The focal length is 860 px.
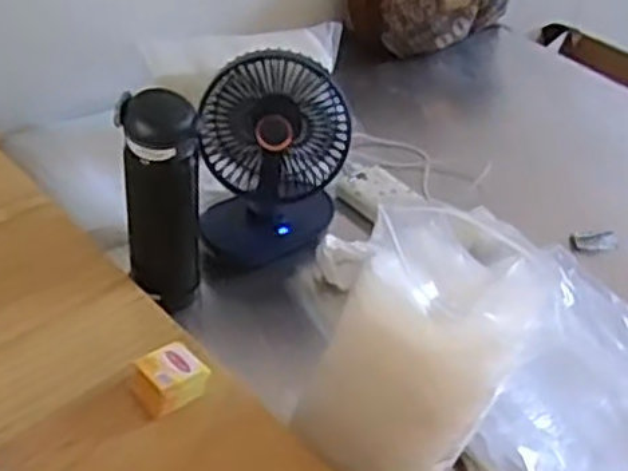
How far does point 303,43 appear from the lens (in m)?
1.016

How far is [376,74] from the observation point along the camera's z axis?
1.246m

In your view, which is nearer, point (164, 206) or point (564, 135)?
point (164, 206)

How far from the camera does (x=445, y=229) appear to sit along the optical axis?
0.620 m

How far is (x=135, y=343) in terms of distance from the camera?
74.5 centimetres

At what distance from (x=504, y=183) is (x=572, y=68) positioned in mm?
212

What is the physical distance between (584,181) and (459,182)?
1.293 ft

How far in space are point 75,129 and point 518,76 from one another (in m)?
0.733

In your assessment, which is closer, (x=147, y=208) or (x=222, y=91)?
(x=147, y=208)

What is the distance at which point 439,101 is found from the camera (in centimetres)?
131.8

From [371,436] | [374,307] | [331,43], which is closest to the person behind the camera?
[374,307]

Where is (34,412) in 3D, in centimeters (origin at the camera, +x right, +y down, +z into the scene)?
(-22.3, 14.2, 69.2)

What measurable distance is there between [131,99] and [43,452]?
28.8cm

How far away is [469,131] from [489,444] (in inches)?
28.72

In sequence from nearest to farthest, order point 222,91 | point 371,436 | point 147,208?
point 371,436 → point 147,208 → point 222,91

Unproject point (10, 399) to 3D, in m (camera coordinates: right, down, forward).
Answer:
(-0.245, 0.132, 0.699)

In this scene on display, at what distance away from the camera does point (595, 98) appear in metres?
1.292

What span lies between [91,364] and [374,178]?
0.403 meters

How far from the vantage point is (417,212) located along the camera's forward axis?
0.618 metres

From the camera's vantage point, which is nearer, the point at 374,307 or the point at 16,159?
the point at 374,307

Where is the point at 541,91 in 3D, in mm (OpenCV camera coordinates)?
(357, -226, 1348)

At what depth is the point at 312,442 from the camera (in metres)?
0.710

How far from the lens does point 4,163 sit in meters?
0.904
